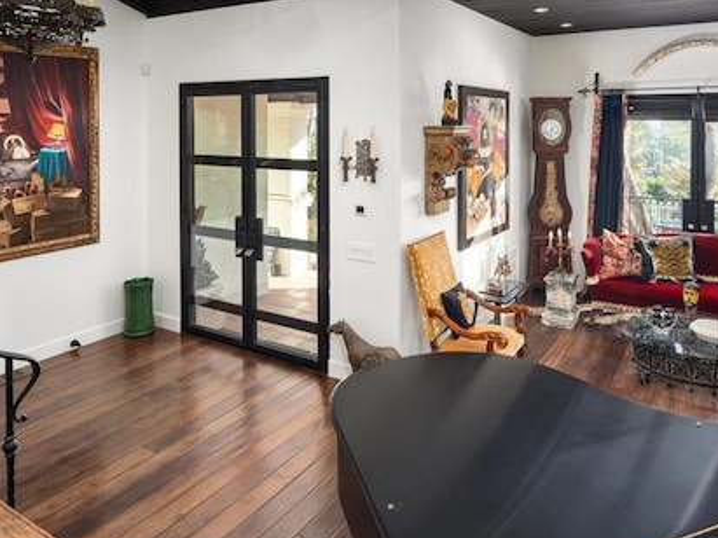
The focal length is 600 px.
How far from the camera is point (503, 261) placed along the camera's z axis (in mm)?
6000

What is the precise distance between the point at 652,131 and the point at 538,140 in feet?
4.03

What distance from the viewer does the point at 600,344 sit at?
5.44 m

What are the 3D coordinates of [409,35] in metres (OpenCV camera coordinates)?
(0.38, -1.72, 4.31)

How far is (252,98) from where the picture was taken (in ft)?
16.8

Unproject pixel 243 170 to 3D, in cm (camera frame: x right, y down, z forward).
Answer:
(-99, -87, 530)

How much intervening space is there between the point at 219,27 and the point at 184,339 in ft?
9.41

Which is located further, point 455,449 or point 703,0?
point 703,0

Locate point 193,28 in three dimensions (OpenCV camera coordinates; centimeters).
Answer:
(-149, -218, 549)

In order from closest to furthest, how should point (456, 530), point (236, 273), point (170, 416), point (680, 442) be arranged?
point (456, 530) < point (680, 442) < point (170, 416) < point (236, 273)

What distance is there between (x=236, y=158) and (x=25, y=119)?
164cm

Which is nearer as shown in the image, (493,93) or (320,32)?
(320,32)

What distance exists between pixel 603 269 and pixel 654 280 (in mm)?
481

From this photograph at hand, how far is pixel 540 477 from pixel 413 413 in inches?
22.9

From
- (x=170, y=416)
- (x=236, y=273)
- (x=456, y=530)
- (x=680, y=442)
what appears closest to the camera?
(x=456, y=530)

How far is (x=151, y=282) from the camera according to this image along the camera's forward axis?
6.01 metres

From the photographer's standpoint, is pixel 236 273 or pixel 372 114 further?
pixel 236 273

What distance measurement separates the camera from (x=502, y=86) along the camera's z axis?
5.98m

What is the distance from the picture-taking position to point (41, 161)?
5.19 m

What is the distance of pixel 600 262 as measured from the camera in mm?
5840

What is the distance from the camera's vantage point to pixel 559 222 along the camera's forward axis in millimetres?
6602

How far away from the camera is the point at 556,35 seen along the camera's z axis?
6544 millimetres

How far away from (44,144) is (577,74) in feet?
17.6
